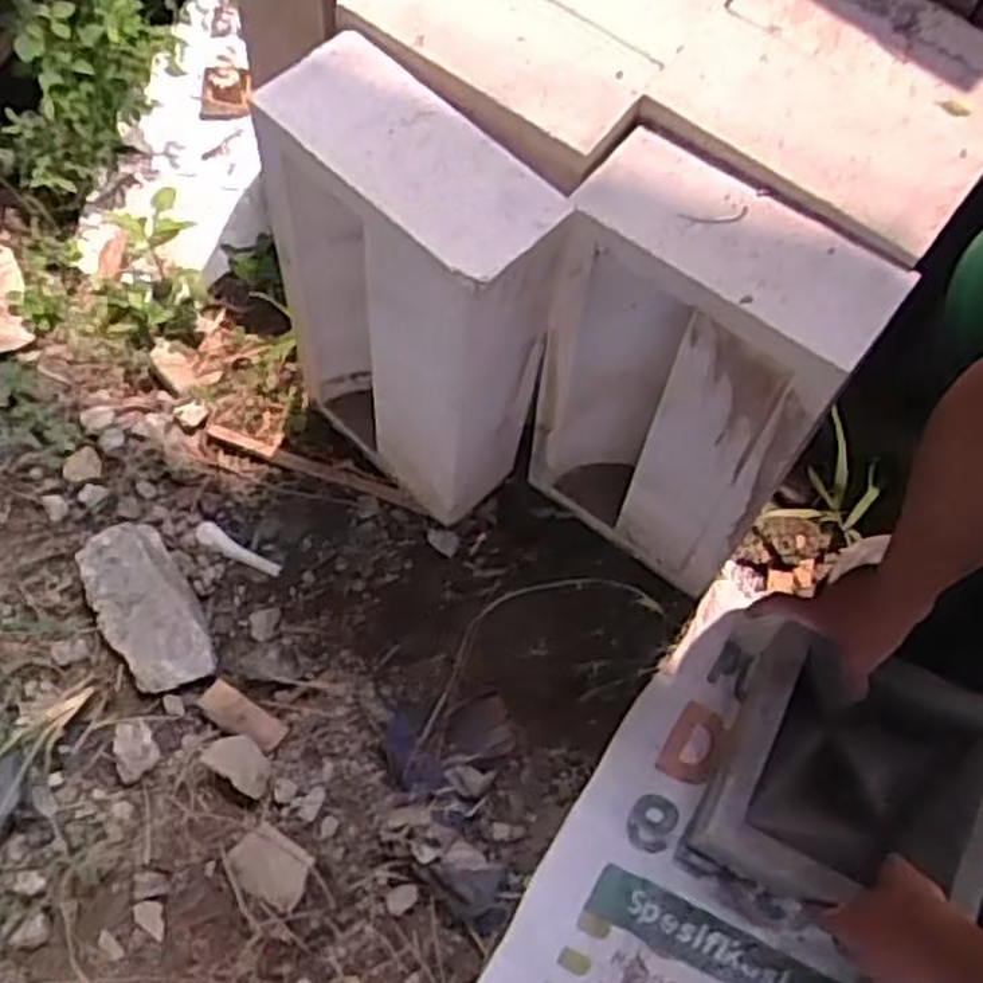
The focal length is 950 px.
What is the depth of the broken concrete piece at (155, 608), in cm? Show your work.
Endpoints: (102, 530), (190, 683)
Physical size ≈ 16.1 cm
Size in pixels = √((190 - 102)² + (683 - 530)²) = 177 px
Depth = focal length × physical size / size in pixels = 950 × 16.1 / 177 = 86.4 cm
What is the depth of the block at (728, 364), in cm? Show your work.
Endpoints: (779, 201), (573, 510)
Physical size ≈ 29.3 cm
Size in pixels = √((779 - 573)² + (510 - 201)²) = 371 px
Depth = focal length × physical size / size in pixels = 950 × 29.3 / 371 = 75.0 cm
